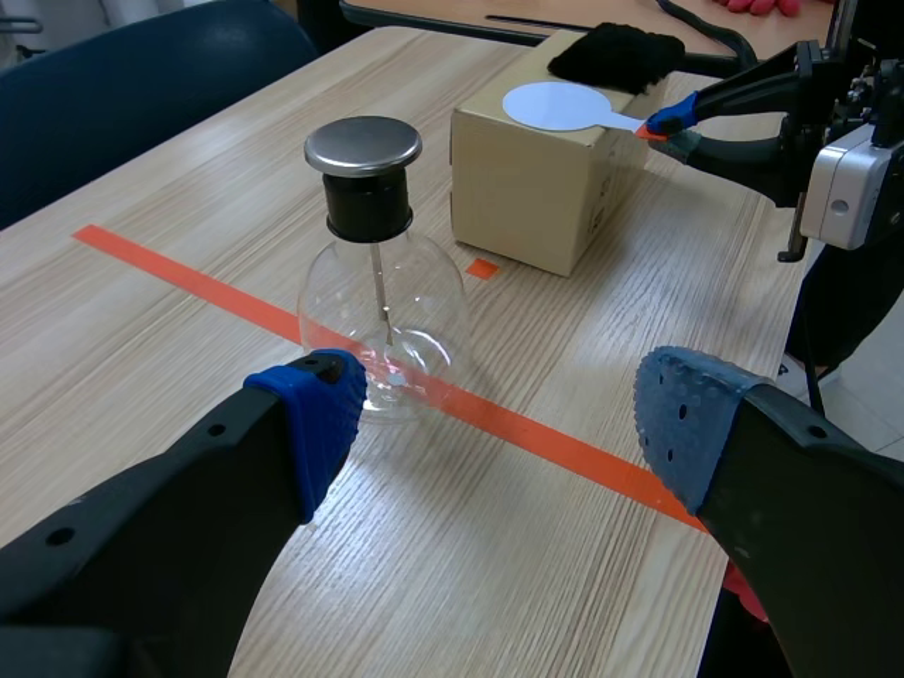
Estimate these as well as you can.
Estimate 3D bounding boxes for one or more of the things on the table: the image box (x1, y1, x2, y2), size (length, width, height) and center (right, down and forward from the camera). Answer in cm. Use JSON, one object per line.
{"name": "clear glass bottle", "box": [299, 117, 469, 421], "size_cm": [8.1, 5.2, 15.4], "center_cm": [-3.5, -2.2, 28.2]}

